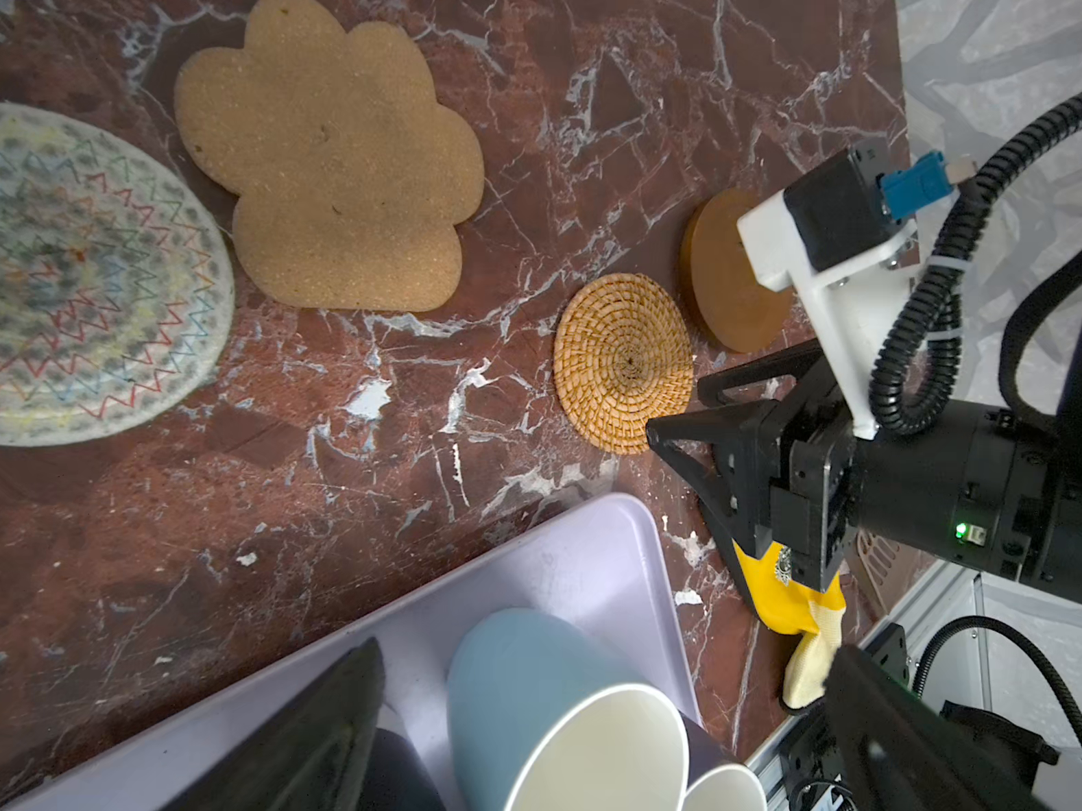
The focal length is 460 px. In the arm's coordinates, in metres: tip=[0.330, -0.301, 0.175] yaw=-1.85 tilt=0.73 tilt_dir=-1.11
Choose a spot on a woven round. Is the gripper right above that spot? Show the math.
Woven round: pixel (621, 335)
Spot straight below the gripper: (417, 520)
Offset right in the image ≈ 0.119 m
Offset up in the image ≈ 0.094 m
Image right, in the arm's axes = (cos(yaw), sin(yaw)) = (cos(-1.85), sin(-1.85)) = (-0.276, -0.961)
Image up, in the arm's axes = (-sin(yaw), cos(yaw)) = (0.961, -0.276)
Move = offset right × image right + offset up × image up = 0.119 × (-0.276, -0.961) + 0.094 × (0.961, -0.276) = (0.057, -0.140) m
Target = tip + move = (0.330, -0.301) + (0.057, -0.140) = (0.387, -0.441) m
Length of the move = √(0.057² + (-0.140)²) = 0.151 m
Lined up (within 0.02 m)? 0.151 ≥ 0.02, so no
